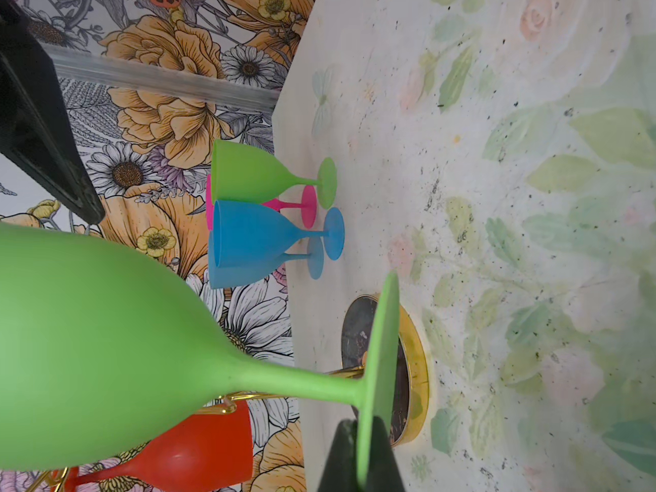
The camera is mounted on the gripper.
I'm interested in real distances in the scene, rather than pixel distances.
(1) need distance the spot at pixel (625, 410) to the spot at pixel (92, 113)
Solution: 929 mm.
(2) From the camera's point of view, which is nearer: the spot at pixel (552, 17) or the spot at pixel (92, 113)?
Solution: The spot at pixel (552, 17).
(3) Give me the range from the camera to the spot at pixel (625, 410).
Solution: 172 mm.
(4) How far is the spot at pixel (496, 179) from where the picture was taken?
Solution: 249 mm.
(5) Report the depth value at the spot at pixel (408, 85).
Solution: 349 mm.
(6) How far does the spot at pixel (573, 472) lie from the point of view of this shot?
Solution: 198 mm.
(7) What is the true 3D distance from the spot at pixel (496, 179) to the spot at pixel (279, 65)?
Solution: 706 mm.
